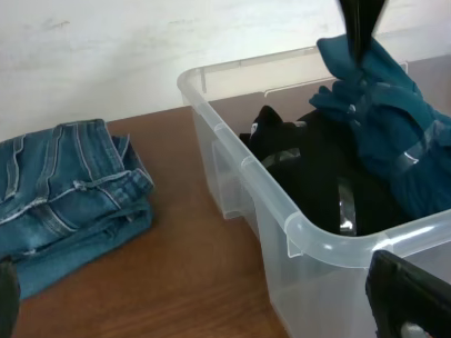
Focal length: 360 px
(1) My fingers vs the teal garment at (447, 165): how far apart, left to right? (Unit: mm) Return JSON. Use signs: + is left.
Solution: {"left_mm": -200}
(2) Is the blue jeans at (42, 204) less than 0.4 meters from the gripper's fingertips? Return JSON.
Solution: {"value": true}
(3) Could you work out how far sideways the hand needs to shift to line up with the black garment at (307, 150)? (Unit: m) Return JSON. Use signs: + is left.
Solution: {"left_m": -0.103}
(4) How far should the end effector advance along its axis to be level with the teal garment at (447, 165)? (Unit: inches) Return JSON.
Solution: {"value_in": 7.0}
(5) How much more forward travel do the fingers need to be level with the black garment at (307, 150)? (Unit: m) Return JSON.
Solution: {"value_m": 0.228}
